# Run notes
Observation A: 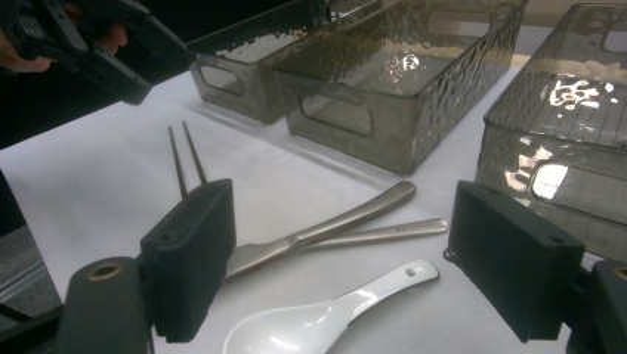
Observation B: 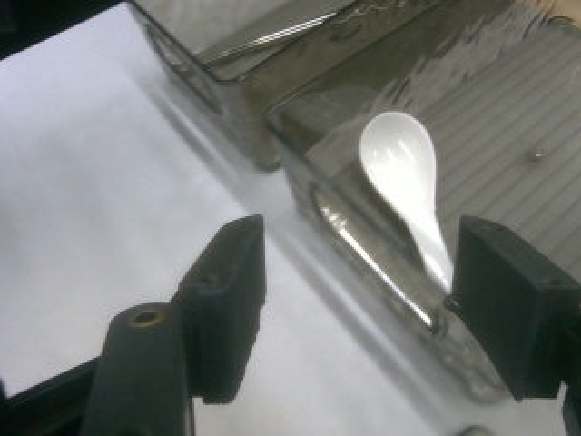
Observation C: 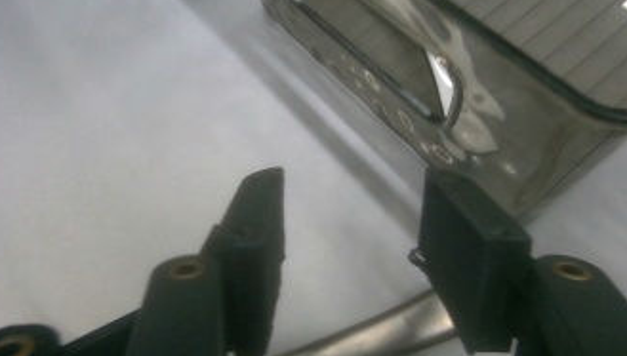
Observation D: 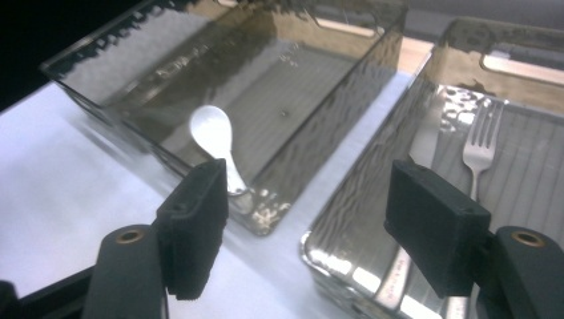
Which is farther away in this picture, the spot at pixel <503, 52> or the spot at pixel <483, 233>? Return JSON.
{"result": "spot at pixel <503, 52>"}

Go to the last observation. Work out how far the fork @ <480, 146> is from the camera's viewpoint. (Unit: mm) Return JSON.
{"result_mm": 263}

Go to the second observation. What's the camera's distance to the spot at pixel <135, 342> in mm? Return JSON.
{"result_mm": 63}

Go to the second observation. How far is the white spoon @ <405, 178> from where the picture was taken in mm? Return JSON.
{"result_mm": 219}

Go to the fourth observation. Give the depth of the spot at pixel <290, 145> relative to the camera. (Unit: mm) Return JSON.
{"result_mm": 209}

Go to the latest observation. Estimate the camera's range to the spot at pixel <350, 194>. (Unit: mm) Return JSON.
{"result_mm": 201}

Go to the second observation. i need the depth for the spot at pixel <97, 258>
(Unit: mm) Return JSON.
{"result_mm": 253}

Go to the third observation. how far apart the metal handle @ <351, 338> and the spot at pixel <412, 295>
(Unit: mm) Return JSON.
{"result_mm": 25}

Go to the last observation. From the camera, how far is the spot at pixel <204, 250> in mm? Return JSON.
{"result_mm": 73}

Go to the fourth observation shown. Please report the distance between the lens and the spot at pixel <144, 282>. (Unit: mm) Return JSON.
{"result_mm": 51}

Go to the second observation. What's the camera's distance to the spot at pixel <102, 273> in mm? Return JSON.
{"result_mm": 246}

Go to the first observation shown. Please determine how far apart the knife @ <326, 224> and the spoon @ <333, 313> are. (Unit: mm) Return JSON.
{"result_mm": 69}

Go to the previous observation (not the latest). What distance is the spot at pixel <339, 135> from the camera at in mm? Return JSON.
{"result_mm": 165}

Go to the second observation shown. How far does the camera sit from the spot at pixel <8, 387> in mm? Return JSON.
{"result_mm": 221}

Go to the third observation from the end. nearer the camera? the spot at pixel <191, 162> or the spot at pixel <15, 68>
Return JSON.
{"result": "spot at pixel <191, 162>"}

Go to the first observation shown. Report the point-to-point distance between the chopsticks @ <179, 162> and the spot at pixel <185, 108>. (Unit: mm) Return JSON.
{"result_mm": 136}

